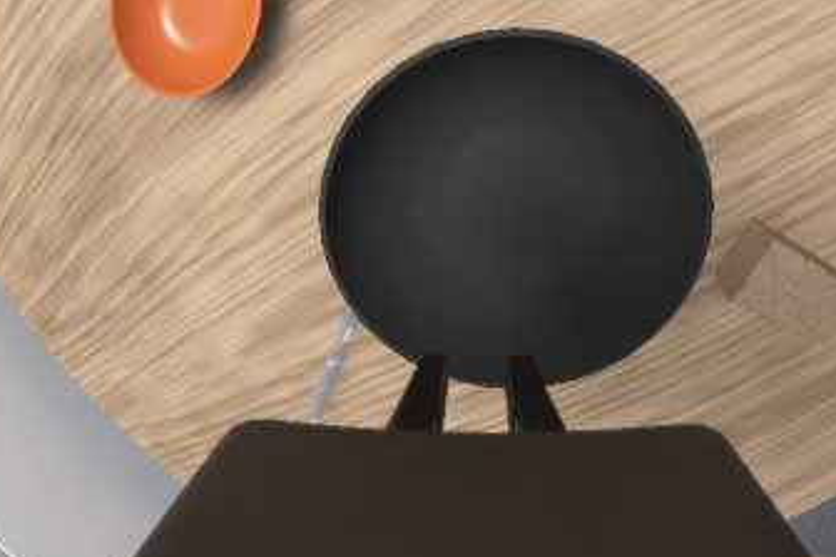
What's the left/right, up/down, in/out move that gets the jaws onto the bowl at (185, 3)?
156 millimetres to the left, 142 millimetres up, 109 millimetres forward

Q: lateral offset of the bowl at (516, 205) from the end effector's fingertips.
20 millimetres to the right

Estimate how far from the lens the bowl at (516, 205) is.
263 millimetres

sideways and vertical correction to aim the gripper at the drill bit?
94 millimetres to the left, 81 millimetres down

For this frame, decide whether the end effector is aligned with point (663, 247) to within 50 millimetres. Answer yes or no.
no

